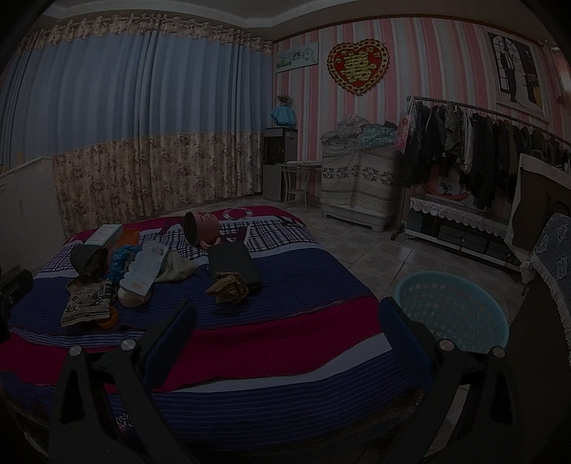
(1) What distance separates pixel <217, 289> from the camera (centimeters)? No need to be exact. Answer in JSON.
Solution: {"value_cm": 28}
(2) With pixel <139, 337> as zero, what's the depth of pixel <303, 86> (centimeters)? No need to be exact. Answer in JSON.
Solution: {"value_cm": 234}
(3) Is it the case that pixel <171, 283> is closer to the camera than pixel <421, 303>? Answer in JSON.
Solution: {"value": true}
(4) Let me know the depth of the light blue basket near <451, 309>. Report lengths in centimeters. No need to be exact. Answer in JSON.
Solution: {"value_cm": 37}
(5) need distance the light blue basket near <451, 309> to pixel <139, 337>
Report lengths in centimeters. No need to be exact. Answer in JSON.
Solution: {"value_cm": 59}
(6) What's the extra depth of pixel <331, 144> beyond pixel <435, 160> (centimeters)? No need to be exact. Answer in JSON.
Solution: {"value_cm": 66}
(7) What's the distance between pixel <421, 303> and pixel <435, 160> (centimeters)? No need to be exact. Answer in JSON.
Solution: {"value_cm": 156}
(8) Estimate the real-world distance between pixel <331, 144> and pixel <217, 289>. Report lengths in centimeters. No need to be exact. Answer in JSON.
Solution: {"value_cm": 212}
